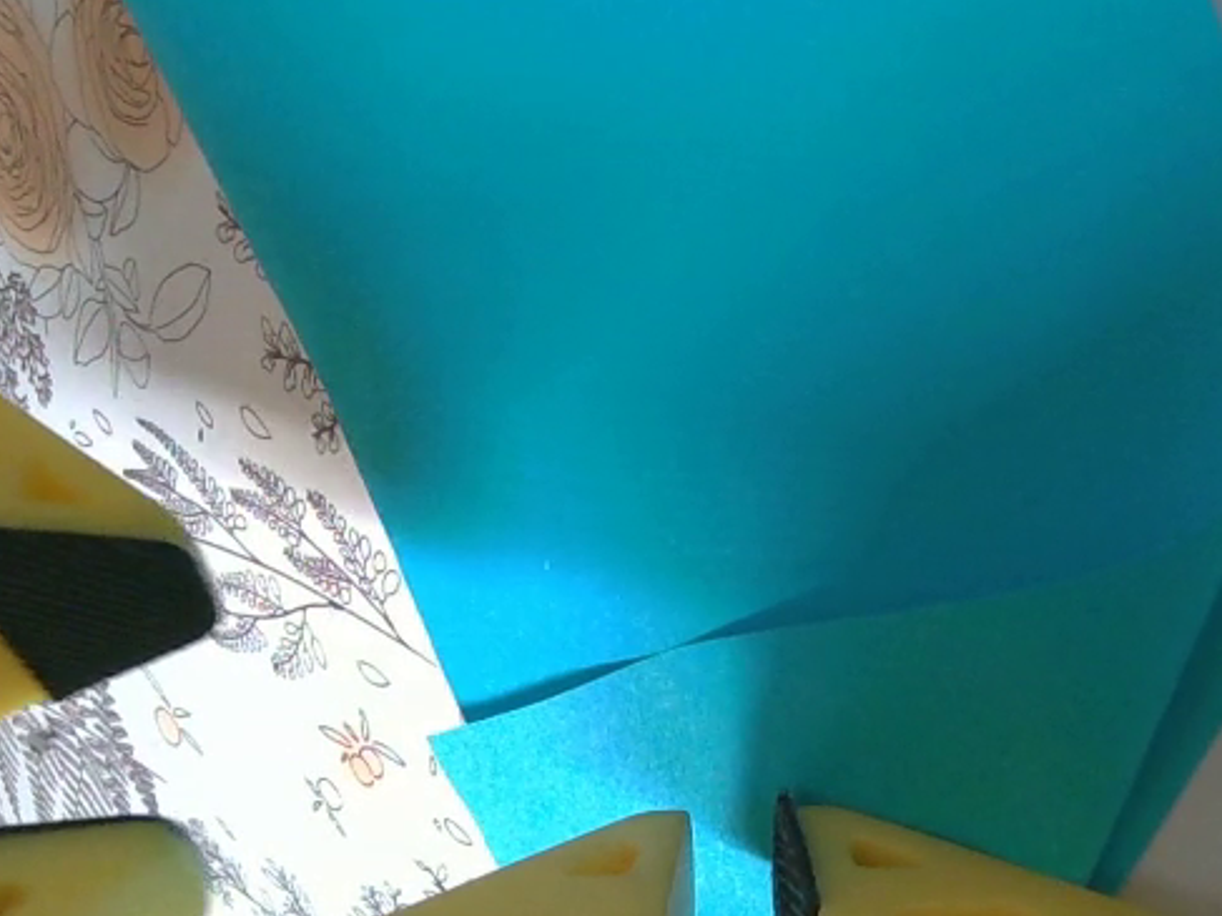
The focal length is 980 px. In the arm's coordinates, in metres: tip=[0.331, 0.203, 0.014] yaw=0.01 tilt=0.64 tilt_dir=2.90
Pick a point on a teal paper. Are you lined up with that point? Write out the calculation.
Teal paper: pixel (751, 242)
Going straight down, the gripper lands at: (765, 833)
Gap right in the image ≈ 0.001 m
Gap up in the image ≈ 0.056 m
Image right, in the arm's axes = (cos(yaw), sin(yaw)) = (cos(0.01), sin(0.01)) = (1.000, 0.010)
Image up, in the arm's axes = (-sin(yaw), cos(yaw)) = (-0.010, 1.000)
Move = gap right × image right + gap up × image up = 0.001 × (1.000, 0.010) + 0.056 × (-0.010, 1.000) = (0.000, 0.056) m
Goal = tip + move = (0.331, 0.203) + (0.000, 0.056) = (0.331, 0.259) m
Distance to move = √(0.000² + 0.056²) = 0.056 m
Lined up (within 0.02 m)? 0.056 ≥ 0.02, so no
